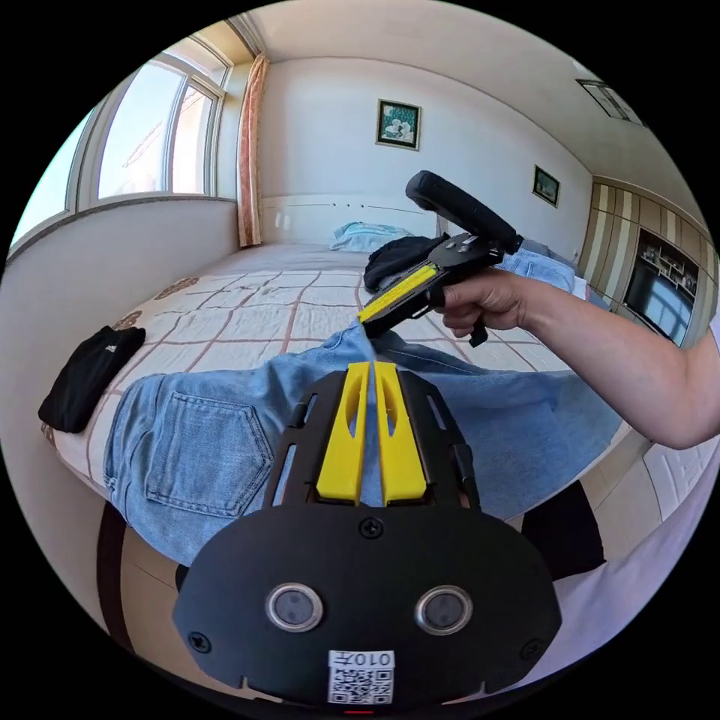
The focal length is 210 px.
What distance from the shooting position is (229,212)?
5.069ft

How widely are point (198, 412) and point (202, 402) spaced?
17 millimetres

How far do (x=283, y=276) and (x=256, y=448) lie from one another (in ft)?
3.211

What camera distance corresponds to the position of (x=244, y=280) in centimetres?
91.0

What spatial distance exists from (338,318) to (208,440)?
46.6cm

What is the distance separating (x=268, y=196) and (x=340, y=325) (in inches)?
98.01

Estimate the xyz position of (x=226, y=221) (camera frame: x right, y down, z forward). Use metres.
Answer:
(-1.363, -1.467, 1.549)

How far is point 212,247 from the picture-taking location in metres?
1.408

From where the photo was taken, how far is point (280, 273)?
1.021 metres

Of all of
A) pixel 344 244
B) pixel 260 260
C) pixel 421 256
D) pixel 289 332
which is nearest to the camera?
pixel 289 332

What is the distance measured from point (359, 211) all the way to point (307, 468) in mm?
2724

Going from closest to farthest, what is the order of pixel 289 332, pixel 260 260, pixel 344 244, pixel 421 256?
pixel 289 332
pixel 421 256
pixel 260 260
pixel 344 244

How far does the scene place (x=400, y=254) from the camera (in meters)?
0.816

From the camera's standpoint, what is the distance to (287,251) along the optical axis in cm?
167.4

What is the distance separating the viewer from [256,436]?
23.2 cm

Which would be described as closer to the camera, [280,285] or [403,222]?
[280,285]

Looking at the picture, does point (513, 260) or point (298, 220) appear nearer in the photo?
point (513, 260)

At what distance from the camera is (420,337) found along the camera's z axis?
1.766 ft

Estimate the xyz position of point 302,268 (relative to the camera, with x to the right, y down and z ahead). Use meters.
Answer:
(-0.350, -0.577, 1.126)

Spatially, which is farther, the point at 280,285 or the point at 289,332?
the point at 280,285

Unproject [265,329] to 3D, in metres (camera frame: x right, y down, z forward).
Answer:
(-0.259, -0.102, 0.526)

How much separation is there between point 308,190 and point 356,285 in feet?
6.663

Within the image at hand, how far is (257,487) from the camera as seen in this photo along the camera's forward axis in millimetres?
197
